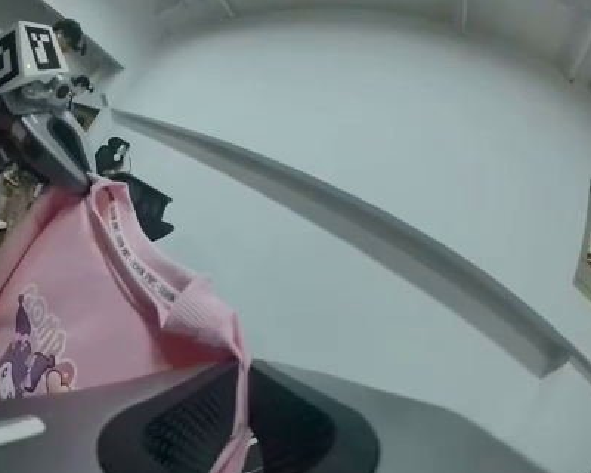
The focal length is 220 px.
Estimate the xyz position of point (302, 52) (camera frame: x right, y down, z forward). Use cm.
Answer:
(9.8, -128.9, 134.9)

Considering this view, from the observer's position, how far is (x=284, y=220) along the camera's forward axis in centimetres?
117.1

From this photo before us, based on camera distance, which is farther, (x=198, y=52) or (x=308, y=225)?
(x=198, y=52)

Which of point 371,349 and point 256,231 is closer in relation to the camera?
point 371,349

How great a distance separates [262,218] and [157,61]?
3.044m

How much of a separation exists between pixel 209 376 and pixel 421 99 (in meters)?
1.354

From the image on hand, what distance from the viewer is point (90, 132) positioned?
2369 millimetres

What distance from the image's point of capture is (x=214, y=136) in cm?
133.1

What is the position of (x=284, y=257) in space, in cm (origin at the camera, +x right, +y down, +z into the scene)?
(-5.3, 10.6, 110.4)

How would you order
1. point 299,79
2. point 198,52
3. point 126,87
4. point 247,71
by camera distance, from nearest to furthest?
point 299,79
point 247,71
point 198,52
point 126,87

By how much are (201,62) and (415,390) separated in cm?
290.2

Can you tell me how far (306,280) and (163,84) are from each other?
99.21 inches

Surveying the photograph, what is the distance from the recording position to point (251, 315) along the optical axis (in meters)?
1.047

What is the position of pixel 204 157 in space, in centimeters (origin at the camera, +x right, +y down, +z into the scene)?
(-65.2, -59.8, 151.0)

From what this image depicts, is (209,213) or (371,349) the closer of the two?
(371,349)

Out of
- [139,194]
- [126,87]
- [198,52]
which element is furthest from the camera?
[126,87]

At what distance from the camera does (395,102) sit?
1.024 meters

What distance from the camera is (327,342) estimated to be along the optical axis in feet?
3.049

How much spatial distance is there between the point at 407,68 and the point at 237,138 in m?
1.060

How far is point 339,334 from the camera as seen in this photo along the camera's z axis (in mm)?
928

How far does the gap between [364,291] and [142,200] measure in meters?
1.070

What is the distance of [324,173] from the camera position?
101.8 centimetres

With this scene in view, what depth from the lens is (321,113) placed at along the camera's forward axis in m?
1.132
